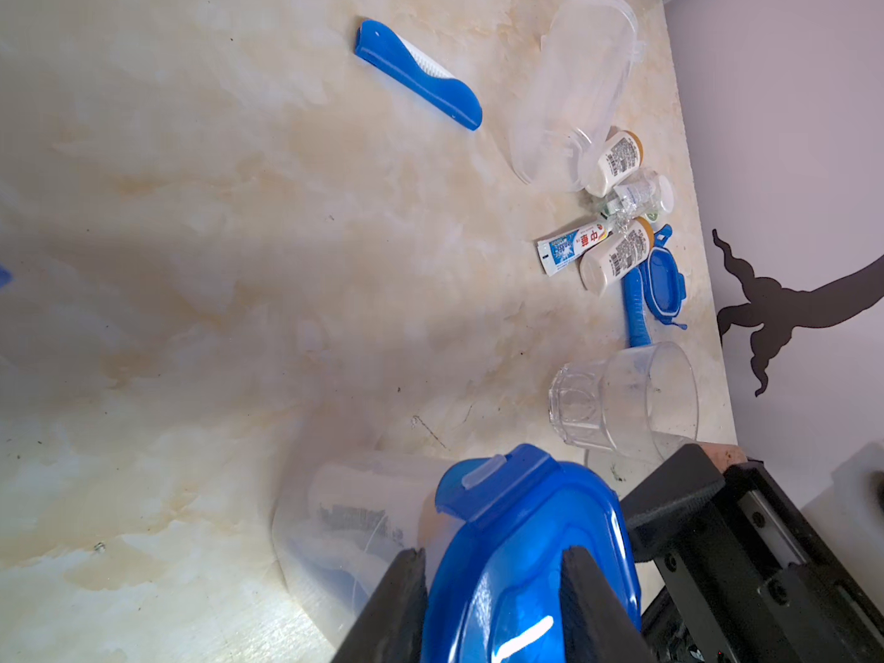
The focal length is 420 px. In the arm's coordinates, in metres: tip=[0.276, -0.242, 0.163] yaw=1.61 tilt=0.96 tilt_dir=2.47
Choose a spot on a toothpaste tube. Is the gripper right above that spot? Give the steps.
Toothpaste tube: pixel (574, 246)
Spot straight below the gripper: (483, 571)
Error right in the image: about 0.231 m
Error up in the image: about 0.180 m
Image right, in the arm's axes = (cos(yaw), sin(yaw)) = (cos(1.61), sin(1.61)) = (-0.039, 0.999)
Image up, in the arm's axes = (-sin(yaw), cos(yaw)) = (-0.999, -0.039)
Move = error right * image right + error up * image up = 0.231 * (-0.039, 0.999) + 0.180 * (-0.999, -0.039) = (-0.189, 0.224) m
New position = tip + move = (0.276, -0.242) + (-0.189, 0.224) = (0.087, -0.018) m
Length of the move = sqrt((-0.189)^2 + 0.224^2) = 0.293 m
Lined up (within 0.02 m)? 0.293 >= 0.02, so no
